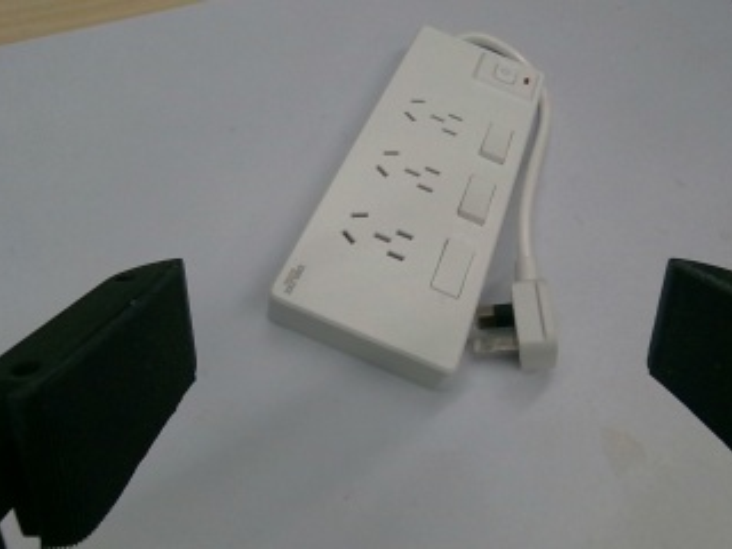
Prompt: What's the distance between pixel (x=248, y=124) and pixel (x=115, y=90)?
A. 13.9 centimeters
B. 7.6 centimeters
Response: B. 7.6 centimeters

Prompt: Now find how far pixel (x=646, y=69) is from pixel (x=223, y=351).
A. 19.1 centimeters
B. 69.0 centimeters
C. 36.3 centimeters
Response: C. 36.3 centimeters

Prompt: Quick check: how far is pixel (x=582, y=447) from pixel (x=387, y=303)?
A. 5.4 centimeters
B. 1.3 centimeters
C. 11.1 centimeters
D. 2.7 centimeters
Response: C. 11.1 centimeters

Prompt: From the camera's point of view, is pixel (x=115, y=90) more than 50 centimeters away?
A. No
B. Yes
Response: A. No

